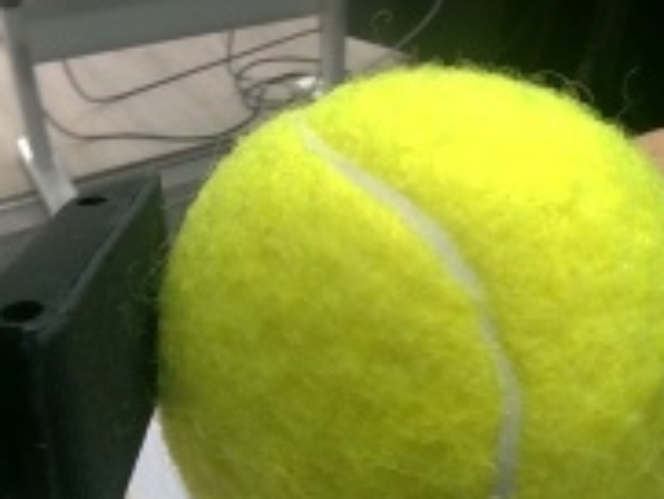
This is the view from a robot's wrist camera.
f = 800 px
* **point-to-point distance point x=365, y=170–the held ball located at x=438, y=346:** 2 centimeters
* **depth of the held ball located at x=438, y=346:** 8 centimeters
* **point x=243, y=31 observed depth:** 267 centimeters
